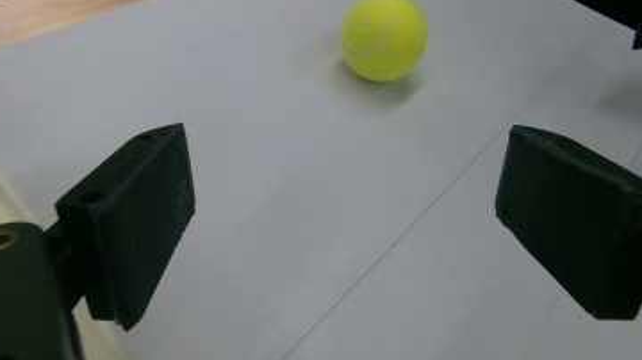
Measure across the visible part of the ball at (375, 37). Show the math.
Real size ≈ 6.3 cm
Opposite edges: (341, 37), (427, 37)
Size in pixels = 427 - 341 = 86 px
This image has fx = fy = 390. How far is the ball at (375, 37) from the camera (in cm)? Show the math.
Distance from the camera = focal length · real size / size in pixels = 390 · 6.3 / 86 = 28.6 cm
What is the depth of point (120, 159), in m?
0.082
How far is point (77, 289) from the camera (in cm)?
7.0
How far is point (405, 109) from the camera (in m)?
0.307
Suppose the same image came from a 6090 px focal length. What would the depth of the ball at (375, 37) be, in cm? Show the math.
Distance from the camera = focal length · real size / size in pixels = 6090 · 6.3 / 86 = 446.1 cm
